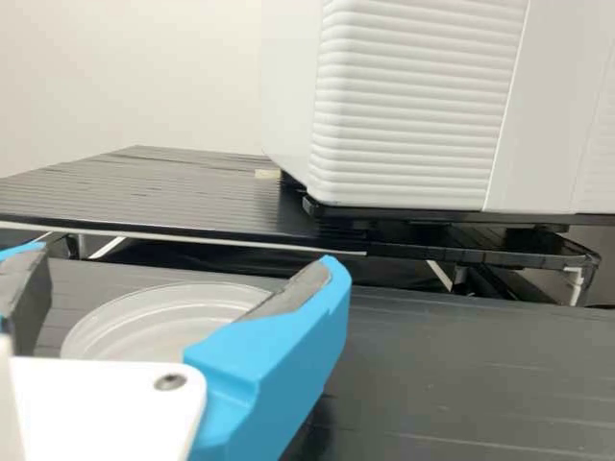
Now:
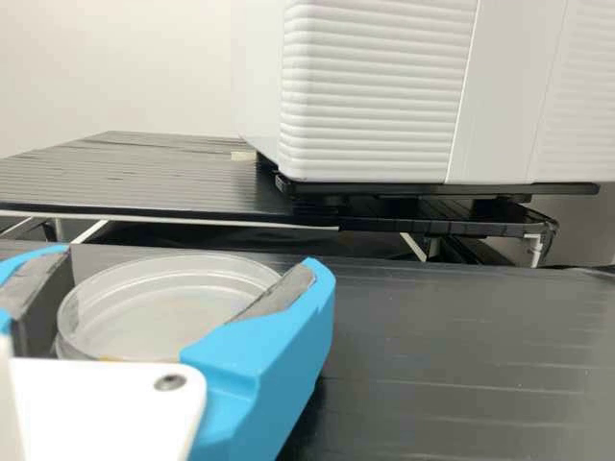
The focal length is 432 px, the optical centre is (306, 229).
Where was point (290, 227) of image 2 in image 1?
[313, 250]
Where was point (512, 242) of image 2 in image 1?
[551, 275]
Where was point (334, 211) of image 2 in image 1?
[362, 236]
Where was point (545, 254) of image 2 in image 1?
[586, 289]
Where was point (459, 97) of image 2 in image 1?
[501, 121]
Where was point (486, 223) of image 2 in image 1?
[524, 254]
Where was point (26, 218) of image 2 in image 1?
[46, 232]
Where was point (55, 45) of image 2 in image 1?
[86, 61]
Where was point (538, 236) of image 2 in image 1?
[579, 270]
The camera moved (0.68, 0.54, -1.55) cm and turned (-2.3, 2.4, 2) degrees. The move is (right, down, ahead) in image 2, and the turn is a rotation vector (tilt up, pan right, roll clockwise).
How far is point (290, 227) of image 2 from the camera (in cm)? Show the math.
Same point in image 1: (313, 250)
Lens distortion: small
Corrected for the turn = (313, 250) rotated by (2.3, -2.4, -2) degrees = (295, 233)
Parallax in y = 233 - 227 = 6 px, too small to triangulate
Depth by eye ≈ 39.5 cm
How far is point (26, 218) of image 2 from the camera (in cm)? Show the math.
Same point in image 1: (46, 232)
Lens distortion: small
Corrected for the turn = (46, 232) rotated by (2.3, -2.4, -2) degrees = (21, 224)
Parallax in y = 224 - 218 = 6 px, too small to triangulate
Depth by eye ≈ 39.1 cm
